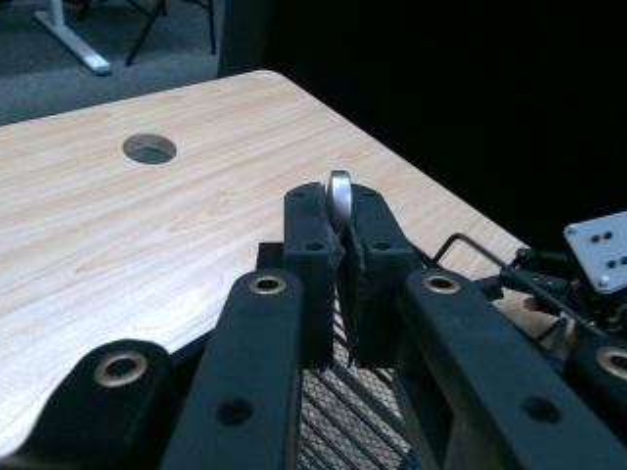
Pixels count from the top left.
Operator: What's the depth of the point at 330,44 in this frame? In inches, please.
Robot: The depth is 50.9 in.
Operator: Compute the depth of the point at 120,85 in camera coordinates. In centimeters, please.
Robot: 160.9 cm.
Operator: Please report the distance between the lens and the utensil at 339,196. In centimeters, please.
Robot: Roughly 10.3 cm.
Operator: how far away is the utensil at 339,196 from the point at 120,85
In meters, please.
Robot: About 1.774 m.
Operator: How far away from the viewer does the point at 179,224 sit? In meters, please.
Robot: I'd estimate 0.352 m.
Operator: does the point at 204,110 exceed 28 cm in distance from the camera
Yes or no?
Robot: Yes.
